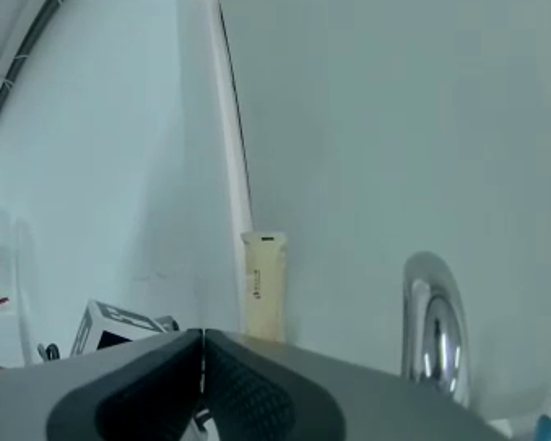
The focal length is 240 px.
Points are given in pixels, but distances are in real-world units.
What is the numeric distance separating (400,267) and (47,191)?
100.8cm

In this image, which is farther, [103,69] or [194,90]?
[103,69]

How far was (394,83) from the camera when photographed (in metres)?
0.42

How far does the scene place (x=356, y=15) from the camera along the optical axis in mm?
441

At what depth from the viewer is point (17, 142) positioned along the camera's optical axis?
837mm

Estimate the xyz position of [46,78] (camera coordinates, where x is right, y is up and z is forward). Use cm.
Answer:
(-102.9, 68.8, 71.5)

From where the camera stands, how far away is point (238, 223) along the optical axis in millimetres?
496

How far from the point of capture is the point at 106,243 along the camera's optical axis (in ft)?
1.49

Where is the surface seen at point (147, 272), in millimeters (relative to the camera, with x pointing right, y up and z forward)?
(-230, -100, 403)

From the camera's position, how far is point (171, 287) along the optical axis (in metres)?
0.38

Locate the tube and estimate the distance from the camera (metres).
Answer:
(262, 283), 0.237 metres

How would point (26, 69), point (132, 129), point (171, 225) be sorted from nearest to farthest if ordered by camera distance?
1. point (171, 225)
2. point (132, 129)
3. point (26, 69)

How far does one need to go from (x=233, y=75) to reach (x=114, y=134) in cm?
32.2

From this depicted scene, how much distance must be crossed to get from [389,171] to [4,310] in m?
1.37

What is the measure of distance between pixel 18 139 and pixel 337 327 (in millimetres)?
1673

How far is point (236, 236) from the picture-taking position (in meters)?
0.48

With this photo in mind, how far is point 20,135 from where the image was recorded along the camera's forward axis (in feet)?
2.68
